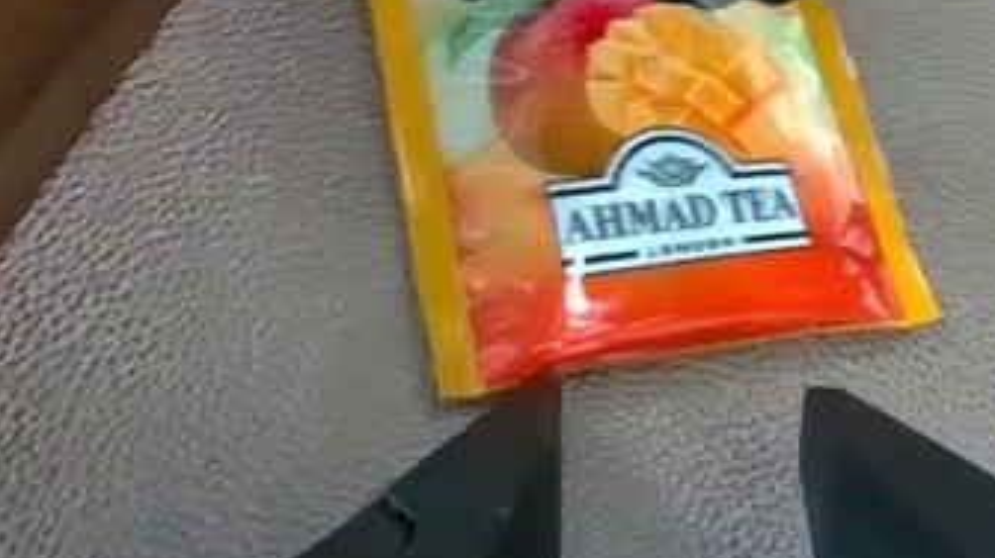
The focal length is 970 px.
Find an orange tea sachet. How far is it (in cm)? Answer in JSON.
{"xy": [651, 212], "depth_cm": 11.8}
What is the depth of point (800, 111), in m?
0.129
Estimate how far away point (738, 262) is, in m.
0.119
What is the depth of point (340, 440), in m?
0.105
